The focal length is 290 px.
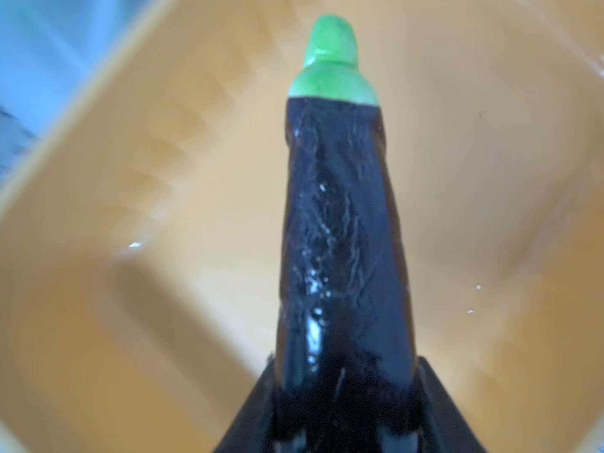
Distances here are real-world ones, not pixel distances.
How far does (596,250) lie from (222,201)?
0.228 metres

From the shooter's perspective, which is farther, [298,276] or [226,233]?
[226,233]

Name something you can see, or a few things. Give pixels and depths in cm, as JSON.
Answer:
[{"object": "dark purple eggplant", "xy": [340, 226], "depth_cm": 6.8}]

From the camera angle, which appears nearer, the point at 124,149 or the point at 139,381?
the point at 124,149

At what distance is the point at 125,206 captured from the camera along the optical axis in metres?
0.190

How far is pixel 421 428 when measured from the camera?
64 millimetres

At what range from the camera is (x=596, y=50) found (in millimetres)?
155

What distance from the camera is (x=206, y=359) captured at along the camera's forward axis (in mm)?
195

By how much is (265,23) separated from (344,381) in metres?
0.191

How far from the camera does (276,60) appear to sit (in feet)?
0.618

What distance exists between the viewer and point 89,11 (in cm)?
21.3

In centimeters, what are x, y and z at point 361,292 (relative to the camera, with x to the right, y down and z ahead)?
(1.4, 1.4, 6.5)

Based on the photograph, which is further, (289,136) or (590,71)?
(590,71)

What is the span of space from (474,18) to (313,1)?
0.354ft

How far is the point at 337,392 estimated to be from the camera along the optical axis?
6.3 cm

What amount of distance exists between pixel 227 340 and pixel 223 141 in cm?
12.0

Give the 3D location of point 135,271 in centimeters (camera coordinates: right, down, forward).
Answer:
(-10.6, 2.7, 20.2)

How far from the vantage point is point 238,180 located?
191 mm
